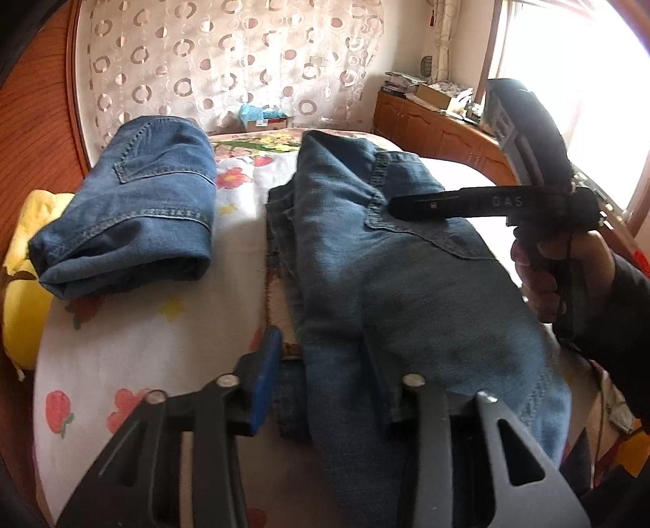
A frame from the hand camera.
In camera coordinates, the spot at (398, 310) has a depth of 4.9 in.
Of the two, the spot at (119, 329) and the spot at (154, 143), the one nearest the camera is the spot at (119, 329).
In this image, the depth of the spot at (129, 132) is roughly 8.4 in.
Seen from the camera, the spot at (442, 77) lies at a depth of 57.1 in.
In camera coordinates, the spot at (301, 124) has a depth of 71.6 in.
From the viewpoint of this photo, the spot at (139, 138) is 8.5 in away.
